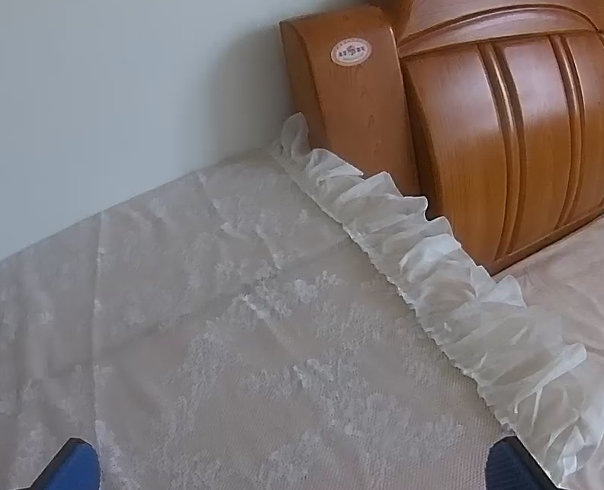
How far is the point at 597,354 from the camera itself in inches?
26.89

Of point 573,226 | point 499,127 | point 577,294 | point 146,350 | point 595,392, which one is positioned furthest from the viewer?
point 573,226

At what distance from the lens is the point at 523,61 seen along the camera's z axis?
698mm

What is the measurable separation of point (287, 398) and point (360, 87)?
43.6 cm

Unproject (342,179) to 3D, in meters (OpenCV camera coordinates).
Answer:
(0.050, -0.083, 0.590)

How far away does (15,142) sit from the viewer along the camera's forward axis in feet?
1.83

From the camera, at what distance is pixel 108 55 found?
566mm

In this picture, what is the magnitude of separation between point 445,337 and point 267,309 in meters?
0.17

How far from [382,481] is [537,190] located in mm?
677

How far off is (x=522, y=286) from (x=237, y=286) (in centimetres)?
59.5

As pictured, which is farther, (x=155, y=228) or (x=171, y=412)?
(x=155, y=228)

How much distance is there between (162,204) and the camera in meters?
0.64

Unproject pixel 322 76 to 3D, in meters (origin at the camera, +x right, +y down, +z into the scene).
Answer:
(0.028, -0.223, 0.594)

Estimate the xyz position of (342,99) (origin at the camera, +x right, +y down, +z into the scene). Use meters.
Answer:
(0.055, -0.199, 0.617)

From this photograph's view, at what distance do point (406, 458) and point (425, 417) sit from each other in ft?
0.12

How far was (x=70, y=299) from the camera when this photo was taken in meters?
0.51

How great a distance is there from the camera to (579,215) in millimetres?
905

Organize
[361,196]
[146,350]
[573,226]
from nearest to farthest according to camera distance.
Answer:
1. [146,350]
2. [361,196]
3. [573,226]

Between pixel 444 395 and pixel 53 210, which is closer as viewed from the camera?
pixel 444 395

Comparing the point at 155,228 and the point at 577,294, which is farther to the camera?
the point at 577,294

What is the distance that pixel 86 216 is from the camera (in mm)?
657

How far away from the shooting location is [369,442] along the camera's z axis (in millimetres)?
322

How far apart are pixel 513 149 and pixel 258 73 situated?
42.7 cm
